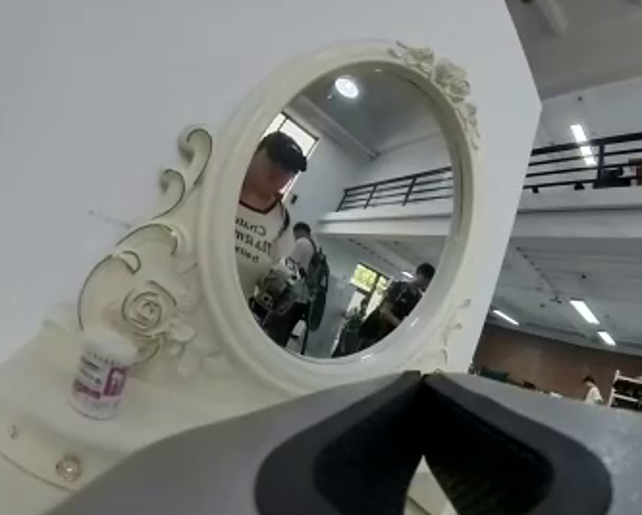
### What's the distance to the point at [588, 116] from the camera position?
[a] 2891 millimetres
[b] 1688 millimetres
a

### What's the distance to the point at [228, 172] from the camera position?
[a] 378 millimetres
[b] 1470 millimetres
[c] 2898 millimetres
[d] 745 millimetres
a

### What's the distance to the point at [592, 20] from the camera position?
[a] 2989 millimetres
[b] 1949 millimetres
b

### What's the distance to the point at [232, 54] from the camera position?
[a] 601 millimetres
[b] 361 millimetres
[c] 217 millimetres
b

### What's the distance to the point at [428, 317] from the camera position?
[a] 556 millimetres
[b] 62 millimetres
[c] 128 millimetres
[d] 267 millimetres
a

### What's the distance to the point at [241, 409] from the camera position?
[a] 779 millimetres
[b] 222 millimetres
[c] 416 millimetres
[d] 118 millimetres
c

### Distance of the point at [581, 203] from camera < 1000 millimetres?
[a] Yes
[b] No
b

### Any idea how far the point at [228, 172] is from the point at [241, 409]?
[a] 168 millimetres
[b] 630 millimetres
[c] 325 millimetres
c

